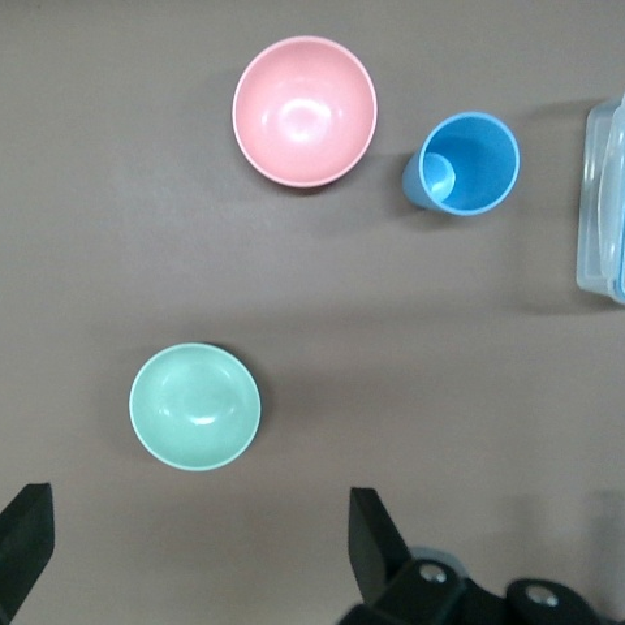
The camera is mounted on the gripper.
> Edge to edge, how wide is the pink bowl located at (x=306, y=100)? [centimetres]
14 centimetres
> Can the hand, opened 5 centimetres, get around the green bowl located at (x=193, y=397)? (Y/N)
N
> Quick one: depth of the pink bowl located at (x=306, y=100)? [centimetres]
51 centimetres
